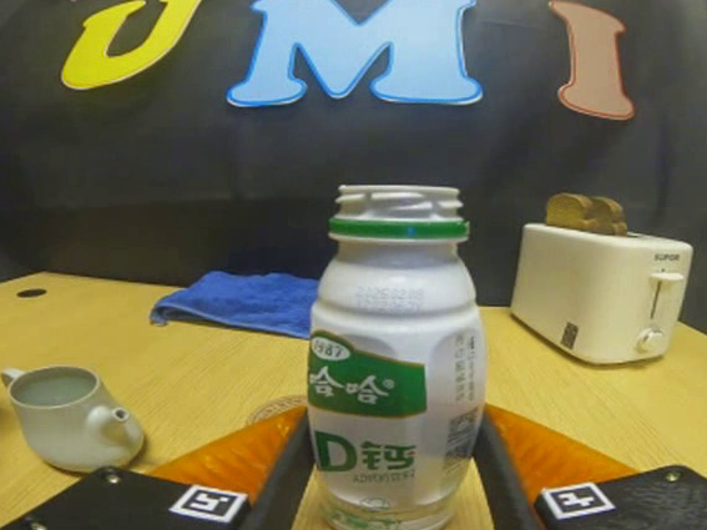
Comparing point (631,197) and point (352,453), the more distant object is point (631,197).
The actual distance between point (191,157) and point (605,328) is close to 60.0 cm.
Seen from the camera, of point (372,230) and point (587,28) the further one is point (587,28).
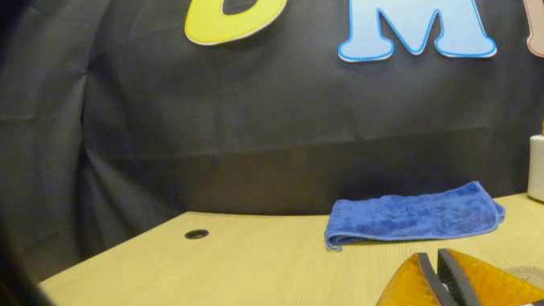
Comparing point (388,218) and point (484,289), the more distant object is point (388,218).
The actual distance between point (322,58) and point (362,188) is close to 35.4 cm.
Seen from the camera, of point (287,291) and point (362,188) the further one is point (362,188).
